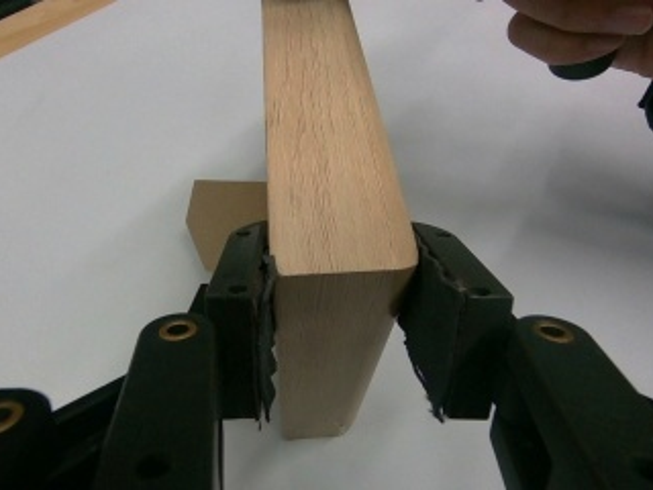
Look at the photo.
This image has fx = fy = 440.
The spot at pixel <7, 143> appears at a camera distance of 0.265 meters.
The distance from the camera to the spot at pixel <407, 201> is 0.252 meters.
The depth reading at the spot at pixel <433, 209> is 0.249 meters.
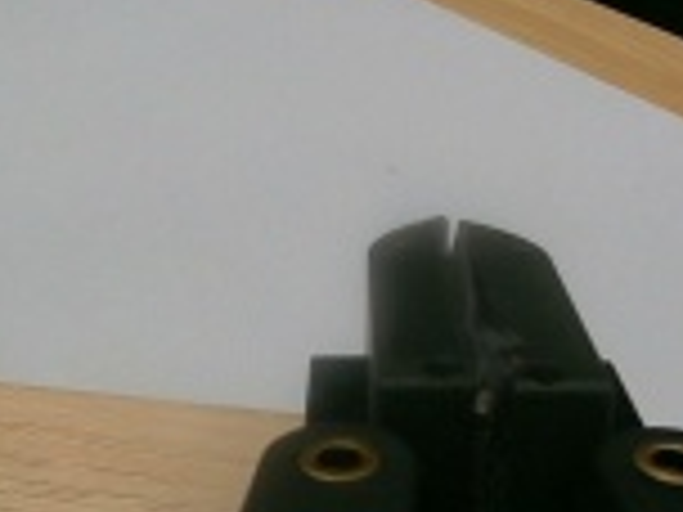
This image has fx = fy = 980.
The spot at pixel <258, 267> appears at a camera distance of 0.311 meters.
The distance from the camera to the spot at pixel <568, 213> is 0.335 meters.
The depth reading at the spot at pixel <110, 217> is 0.328 meters.
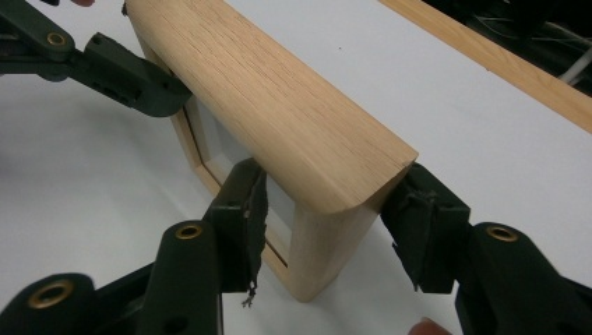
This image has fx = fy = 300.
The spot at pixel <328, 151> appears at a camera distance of 0.073 meters.
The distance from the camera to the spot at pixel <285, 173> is 0.075 meters.
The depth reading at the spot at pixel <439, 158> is 0.237 meters.
